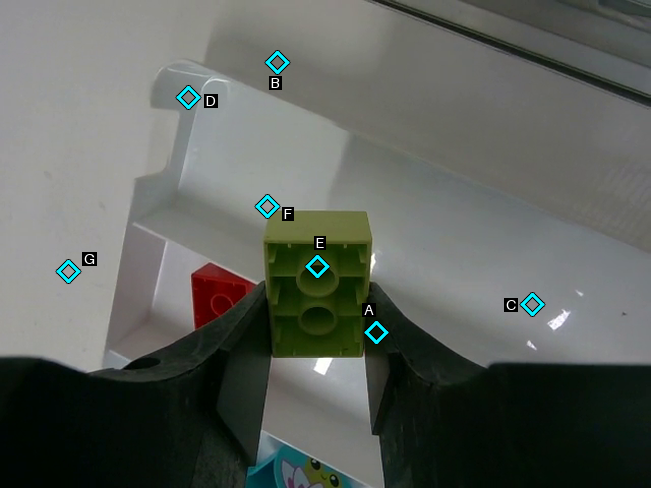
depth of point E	125 mm
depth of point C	184 mm
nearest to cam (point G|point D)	point D
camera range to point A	102 mm
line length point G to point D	153 mm
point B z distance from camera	182 mm
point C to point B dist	162 mm
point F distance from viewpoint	203 mm
